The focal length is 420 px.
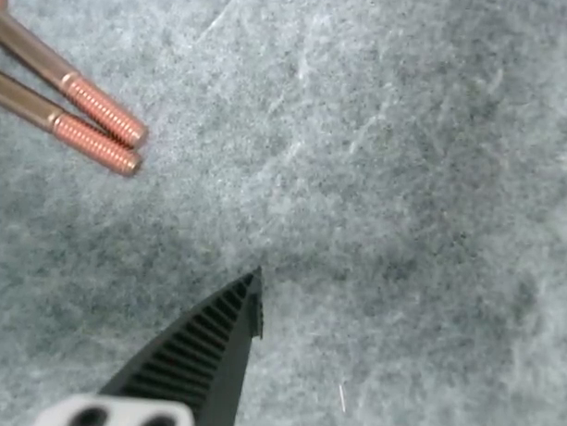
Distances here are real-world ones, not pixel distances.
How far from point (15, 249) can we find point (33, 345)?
3.3 centimetres

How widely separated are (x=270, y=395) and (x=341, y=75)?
117 millimetres

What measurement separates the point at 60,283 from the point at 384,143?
124mm

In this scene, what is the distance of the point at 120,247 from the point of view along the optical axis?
14.6 centimetres

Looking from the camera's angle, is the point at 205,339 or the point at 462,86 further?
the point at 462,86

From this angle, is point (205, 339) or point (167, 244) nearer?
point (205, 339)

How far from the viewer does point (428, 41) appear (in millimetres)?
159

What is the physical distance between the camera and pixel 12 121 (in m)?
0.148

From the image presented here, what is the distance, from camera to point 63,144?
14.8 cm

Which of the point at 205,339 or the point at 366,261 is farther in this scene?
the point at 366,261

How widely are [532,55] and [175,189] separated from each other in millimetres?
145

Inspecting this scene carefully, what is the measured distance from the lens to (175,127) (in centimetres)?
15.1

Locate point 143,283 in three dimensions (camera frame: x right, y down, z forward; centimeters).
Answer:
(-4.8, 2.4, 14.5)

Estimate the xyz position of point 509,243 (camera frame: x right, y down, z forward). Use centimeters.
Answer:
(8.3, 1.1, 15.2)

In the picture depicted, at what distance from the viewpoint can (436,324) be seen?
14.8 cm

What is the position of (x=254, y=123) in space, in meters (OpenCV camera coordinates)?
(-0.010, -0.033, 0.152)

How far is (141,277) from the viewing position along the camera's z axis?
0.145 m

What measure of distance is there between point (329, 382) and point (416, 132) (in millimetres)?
95

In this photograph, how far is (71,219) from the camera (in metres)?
0.146

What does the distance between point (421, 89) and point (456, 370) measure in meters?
0.103

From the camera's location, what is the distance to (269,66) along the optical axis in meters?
0.155
